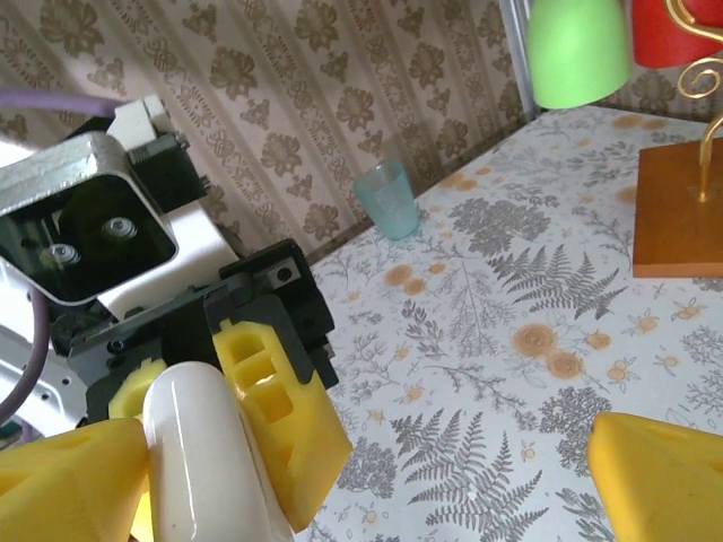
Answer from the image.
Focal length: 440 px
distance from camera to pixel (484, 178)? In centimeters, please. 69.1
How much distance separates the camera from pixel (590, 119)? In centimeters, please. 69.0
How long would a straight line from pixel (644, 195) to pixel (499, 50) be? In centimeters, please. 41.8
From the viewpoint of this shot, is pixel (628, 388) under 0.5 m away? Yep
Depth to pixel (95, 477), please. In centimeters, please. 7.6
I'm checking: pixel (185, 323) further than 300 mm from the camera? Nope
